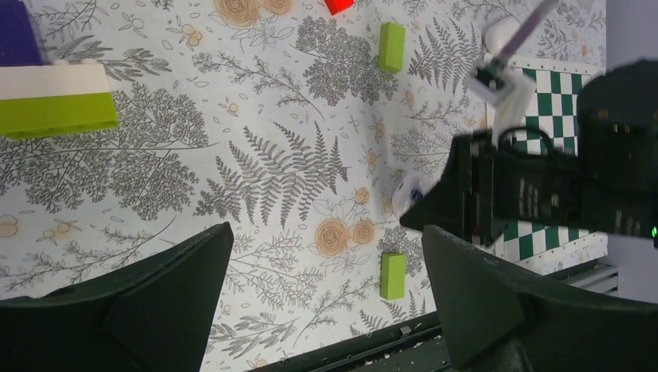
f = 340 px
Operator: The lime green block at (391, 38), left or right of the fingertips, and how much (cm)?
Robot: 6.9 cm right
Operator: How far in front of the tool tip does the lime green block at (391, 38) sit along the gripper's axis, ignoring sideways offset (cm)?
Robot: 28.5 cm
